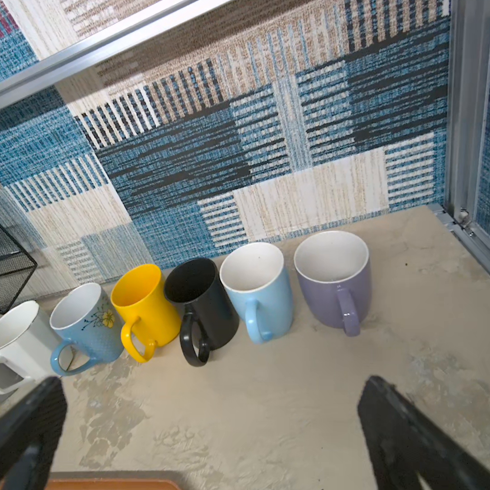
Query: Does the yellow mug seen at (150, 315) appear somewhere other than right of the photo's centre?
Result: yes
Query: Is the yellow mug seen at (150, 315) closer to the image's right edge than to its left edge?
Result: no
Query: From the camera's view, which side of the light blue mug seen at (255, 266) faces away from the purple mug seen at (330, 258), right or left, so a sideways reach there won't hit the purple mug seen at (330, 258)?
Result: left
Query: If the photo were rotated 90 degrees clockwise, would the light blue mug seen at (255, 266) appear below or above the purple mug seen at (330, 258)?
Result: above
